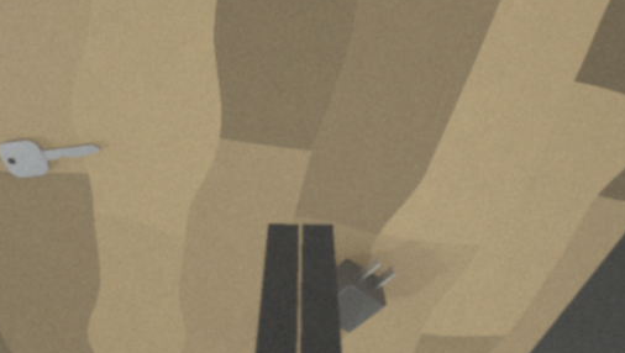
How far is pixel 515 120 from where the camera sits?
0.752ft

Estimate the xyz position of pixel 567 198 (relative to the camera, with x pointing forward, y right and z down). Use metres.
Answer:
(0.260, 0.146, 0.012)

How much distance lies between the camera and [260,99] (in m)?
0.214

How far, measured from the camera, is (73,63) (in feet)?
0.652

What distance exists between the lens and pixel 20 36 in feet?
0.625

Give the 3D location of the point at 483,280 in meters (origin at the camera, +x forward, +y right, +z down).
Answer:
(0.296, 0.111, 0.067)

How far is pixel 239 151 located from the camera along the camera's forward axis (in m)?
0.230

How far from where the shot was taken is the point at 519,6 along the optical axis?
0.196 metres

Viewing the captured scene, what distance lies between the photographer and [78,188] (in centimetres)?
23.7

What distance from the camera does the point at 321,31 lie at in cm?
19.7

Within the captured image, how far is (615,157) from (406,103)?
0.124 meters
